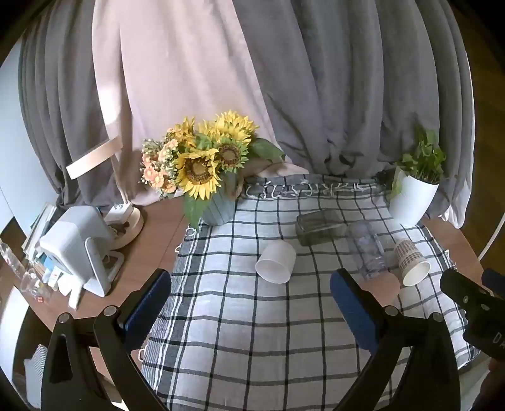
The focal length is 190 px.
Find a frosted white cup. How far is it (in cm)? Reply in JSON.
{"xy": [276, 263], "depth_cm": 32.9}
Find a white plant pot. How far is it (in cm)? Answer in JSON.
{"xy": [412, 196], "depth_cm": 36.4}
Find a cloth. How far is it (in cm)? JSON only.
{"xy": [234, 340], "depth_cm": 27.9}
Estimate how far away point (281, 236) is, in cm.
46.2
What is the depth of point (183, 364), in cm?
24.1
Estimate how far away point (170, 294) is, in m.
0.355
